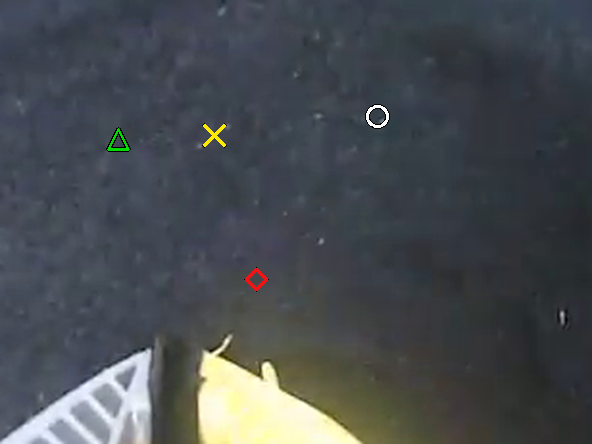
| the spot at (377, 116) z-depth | 12.9cm |
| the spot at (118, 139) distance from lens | 12.1cm |
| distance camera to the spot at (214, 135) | 12.4cm |
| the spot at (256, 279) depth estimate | 12.5cm |
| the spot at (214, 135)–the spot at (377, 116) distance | 2.4cm |
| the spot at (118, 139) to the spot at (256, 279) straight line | 2.8cm |
